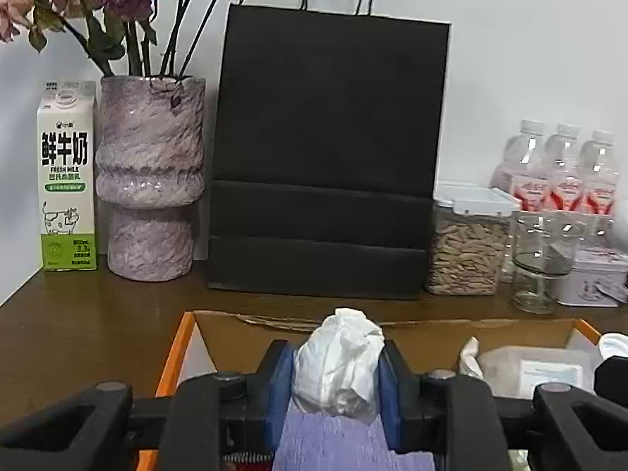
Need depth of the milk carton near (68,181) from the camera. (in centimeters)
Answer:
57.9 cm.
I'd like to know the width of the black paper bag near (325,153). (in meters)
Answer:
0.254 m.
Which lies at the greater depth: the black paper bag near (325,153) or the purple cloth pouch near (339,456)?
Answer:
The black paper bag.
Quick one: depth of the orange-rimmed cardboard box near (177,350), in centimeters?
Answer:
32.2 cm.
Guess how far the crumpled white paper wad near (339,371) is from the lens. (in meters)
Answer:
0.139 m.
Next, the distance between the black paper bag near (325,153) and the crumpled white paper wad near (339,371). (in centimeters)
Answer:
46.4 cm.
